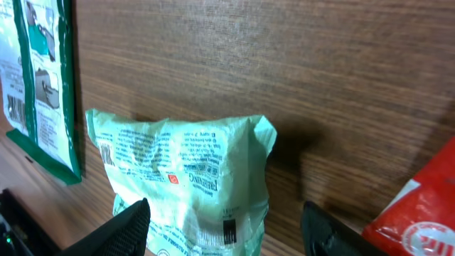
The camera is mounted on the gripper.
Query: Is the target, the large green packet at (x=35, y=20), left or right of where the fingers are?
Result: I'm going with left.
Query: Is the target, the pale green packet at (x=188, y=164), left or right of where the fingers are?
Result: I'm going with left.
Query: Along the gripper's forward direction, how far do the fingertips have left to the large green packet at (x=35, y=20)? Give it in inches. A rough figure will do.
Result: Looks like 5 inches.
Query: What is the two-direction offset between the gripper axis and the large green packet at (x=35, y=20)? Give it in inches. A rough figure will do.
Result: Go 6 inches to the left and 3 inches up.
